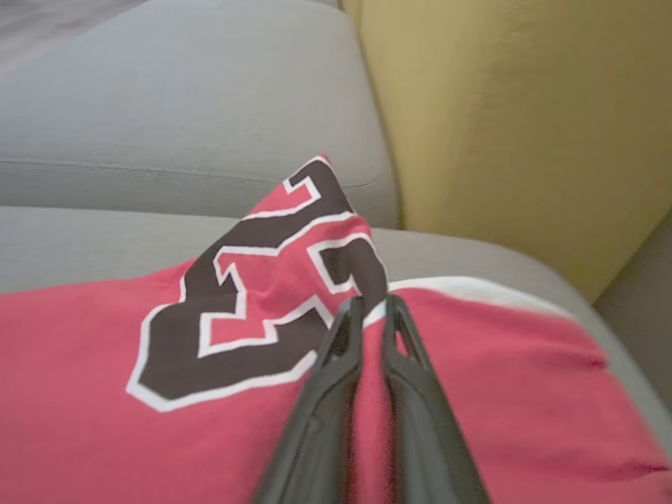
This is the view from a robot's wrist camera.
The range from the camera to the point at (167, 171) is 42.0 centimeters.
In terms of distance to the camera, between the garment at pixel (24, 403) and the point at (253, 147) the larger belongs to the point at (253, 147).
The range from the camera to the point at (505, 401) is 15.3 centimeters.
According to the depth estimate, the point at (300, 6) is 104.3 centimeters from the camera.
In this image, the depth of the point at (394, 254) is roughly 30.6 centimeters.
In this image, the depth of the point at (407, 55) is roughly 56.8 centimeters.
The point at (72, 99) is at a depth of 46.8 centimeters.
